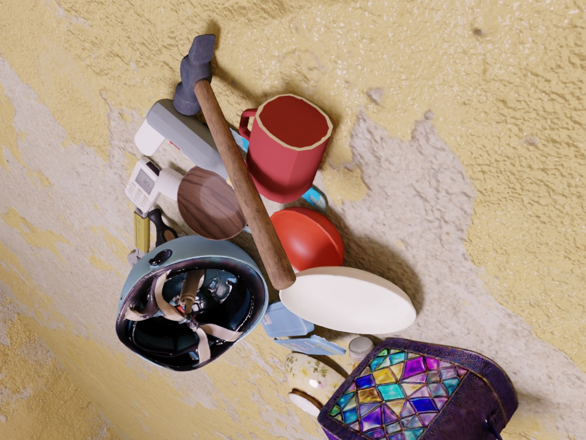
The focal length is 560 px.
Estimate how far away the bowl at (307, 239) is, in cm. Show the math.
Edges: (271, 215), (342, 265)
Actual span across the line of sight ≈ 12.0 cm
Apparent span = sqrt((342 - 271)^2 + (265 - 215)^2) = 87 px
Distance from the camera = focal length * actual span / apparent span = 560 * 12.0 / 87 = 77.2 cm
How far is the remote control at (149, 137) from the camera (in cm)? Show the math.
Edges: (138, 128), (158, 148)
Actual span across the line of sight ≈ 4.5 cm
Apparent span = sqrt((158 - 138)^2 + (148 - 128)^2) = 28 px
Distance from the camera = focal length * actual span / apparent span = 560 * 4.5 / 28 = 90.0 cm
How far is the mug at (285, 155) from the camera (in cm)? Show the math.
Edges: (285, 94), (285, 203)
Actual span across the line of sight ≈ 13.0 cm
Apparent span = 203 - 94 = 109 px
Distance from the camera = focal length * actual span / apparent span = 560 * 13.0 / 109 = 66.8 cm
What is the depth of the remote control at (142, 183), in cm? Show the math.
Edges: (157, 167), (136, 212)
Actual span across the line of sight ≈ 9.1 cm
Apparent span = sqrt((157 - 136)^2 + (212 - 167)^2) = 50 px
Distance from the camera = focal length * actual span / apparent span = 560 * 9.1 / 50 = 101.9 cm
